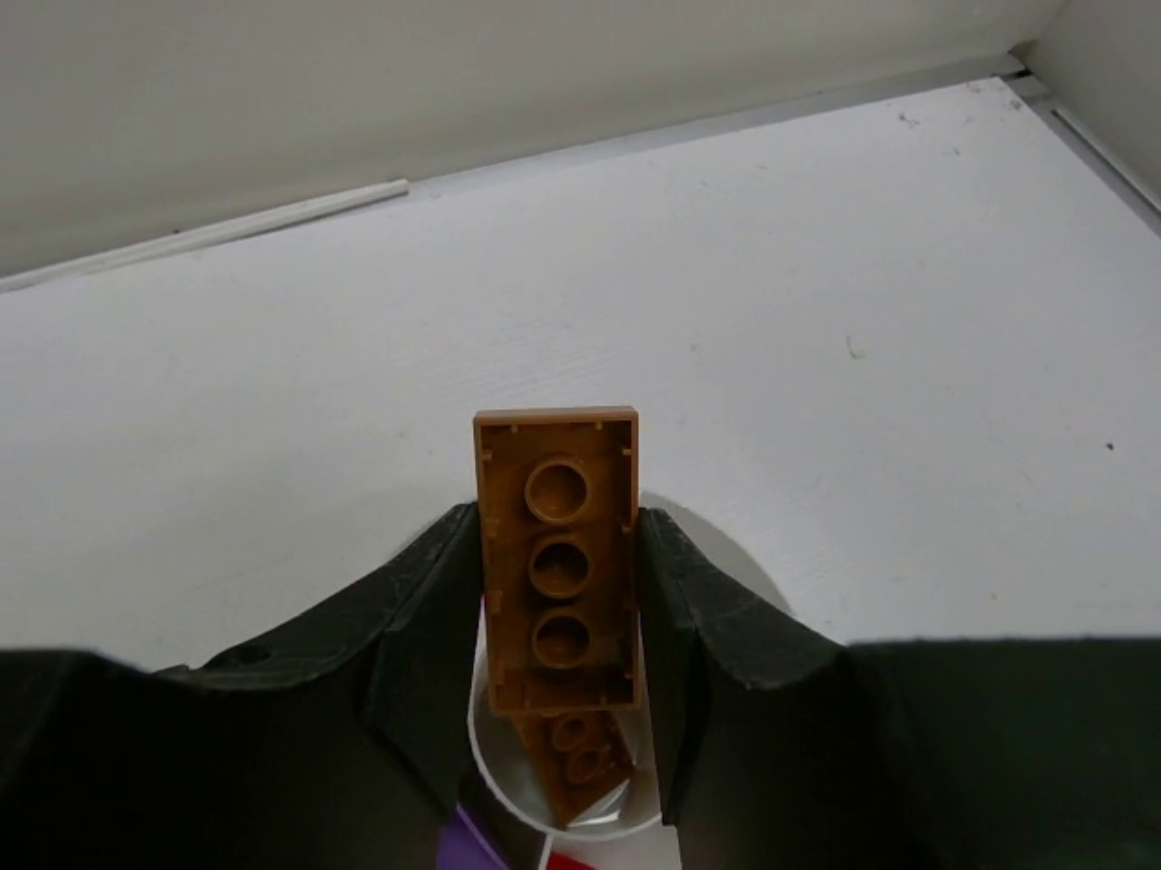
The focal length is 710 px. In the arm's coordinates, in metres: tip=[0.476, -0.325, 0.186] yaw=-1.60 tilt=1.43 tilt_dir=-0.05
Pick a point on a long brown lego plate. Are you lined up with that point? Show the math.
Long brown lego plate: at (557, 600)
Where the gripper would land if lowered straight down: (557, 522)
Error right in the image ≈ 0.001 m
Error up in the image ≈ -0.016 m
Image right, in the arm's axes = (cos(yaw), sin(yaw)) = (cos(-1.60), sin(-1.60)) = (-0.029, -1.000)
Image up, in the arm's axes = (-sin(yaw), cos(yaw)) = (1.000, -0.029)
Move = error right · image right + error up · image up = 0.001 · (-0.029, -1.000) + (-0.016) · (1.000, -0.029) = (-0.016, -0.001) m
New position = tip + move = (0.476, -0.325) + (-0.016, -0.001) = (0.460, -0.326) m
Length of the move = √((-0.016)² + (-0.001)²) = 0.016 m
Lined up (within 0.02 m)? 0.016 < 0.02, so yes
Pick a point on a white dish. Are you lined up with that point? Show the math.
White dish: at (507, 763)
Where the gripper would land if lowered straight down: (557, 522)
Error right in the image ≈ -0.007 m
Error up in the image ≈ -0.041 m
Image right, in the arm's axes = (cos(yaw), sin(yaw)) = (cos(-1.60), sin(-1.60)) = (-0.029, -1.000)
Image up, in the arm's axes = (-sin(yaw), cos(yaw)) = (1.000, -0.029)
Move = error right · image right + error up · image up = -0.007 · (-0.029, -1.000) + (-0.041) · (1.000, -0.029) = (-0.041, 0.008) m
New position = tip + move = (0.476, -0.325) + (-0.041, 0.008) = (0.435, -0.317) m
Length of the move = √((-0.041)² + 0.008²) = 0.042 m
Lined up (within 0.02 m)? 0.042 ≥ 0.02, so no
